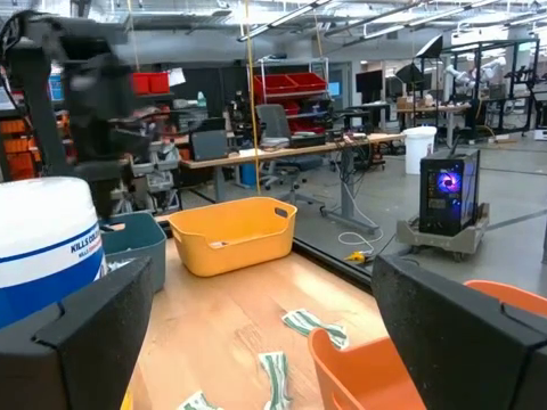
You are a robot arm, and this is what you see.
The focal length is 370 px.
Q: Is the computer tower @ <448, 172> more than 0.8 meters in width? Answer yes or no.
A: no
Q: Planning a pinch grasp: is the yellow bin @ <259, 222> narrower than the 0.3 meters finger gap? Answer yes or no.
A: yes
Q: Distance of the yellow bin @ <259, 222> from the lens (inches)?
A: approximately 27.8 inches
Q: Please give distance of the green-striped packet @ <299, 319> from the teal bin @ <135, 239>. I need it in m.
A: approximately 0.357 meters
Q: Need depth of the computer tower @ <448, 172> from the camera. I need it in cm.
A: approximately 224.9 centimeters
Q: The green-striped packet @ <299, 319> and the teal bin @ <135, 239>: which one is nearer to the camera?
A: the green-striped packet
